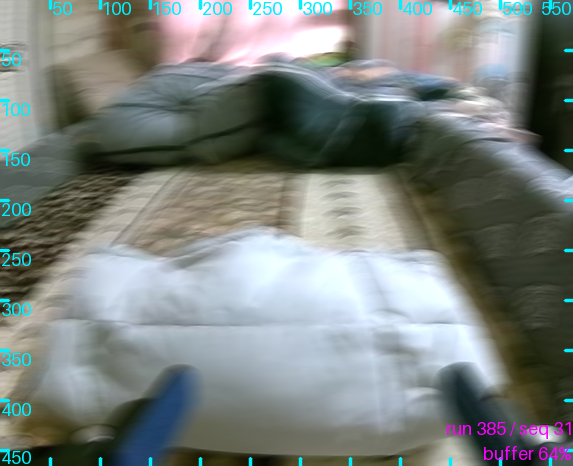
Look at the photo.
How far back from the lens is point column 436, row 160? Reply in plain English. Somewhere near 850 millimeters.
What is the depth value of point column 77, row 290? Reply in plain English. I'd estimate 377 millimeters.
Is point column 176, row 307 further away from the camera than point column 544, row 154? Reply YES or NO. NO
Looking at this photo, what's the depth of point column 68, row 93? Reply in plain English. Roughly 1405 millimeters.
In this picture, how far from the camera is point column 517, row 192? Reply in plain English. I'd estimate 502 millimeters.
